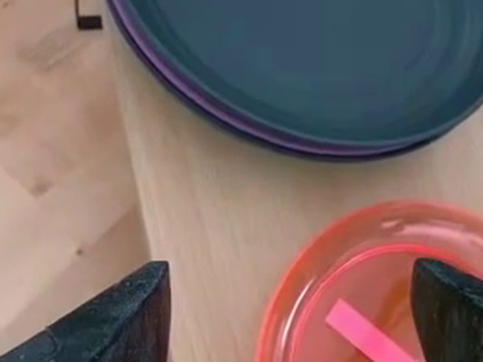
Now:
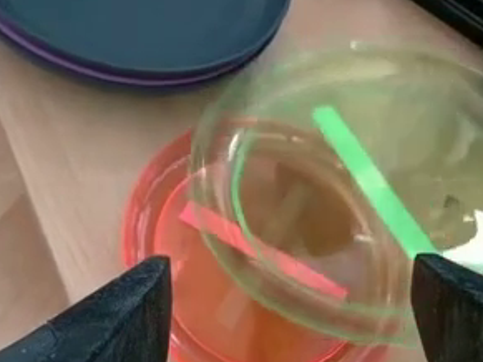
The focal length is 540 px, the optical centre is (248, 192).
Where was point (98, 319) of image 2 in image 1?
on the gripper
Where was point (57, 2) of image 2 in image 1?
[222, 26]
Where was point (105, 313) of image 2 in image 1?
on the gripper
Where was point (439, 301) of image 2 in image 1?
on the gripper
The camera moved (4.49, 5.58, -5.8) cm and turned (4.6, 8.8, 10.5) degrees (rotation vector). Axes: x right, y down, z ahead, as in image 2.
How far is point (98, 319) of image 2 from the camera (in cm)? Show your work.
Match in image 1: it moves with the camera, so can't triangulate
Estimated depth ≈ 7.6 cm
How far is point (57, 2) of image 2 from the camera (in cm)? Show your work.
Match in image 1: (222, 26)
Lens distortion: small
Corrected for the turn = (222, 26) rotated by (-4.6, -8.8, -10.5) degrees = (113, 84)
Shift in y = 84 − 2 = 82 px
Pixels from centre = 84 − 192 = -108 px
Depth = (focal length × move down − pixels from centre × move ahead) ÷ shift = (540 × 5.58 − (-108) × (-5.8)) ÷ 82 = (3013.2 − 626.4) ÷ 82 = 2386.8 ÷ 82 = 29.1 cm
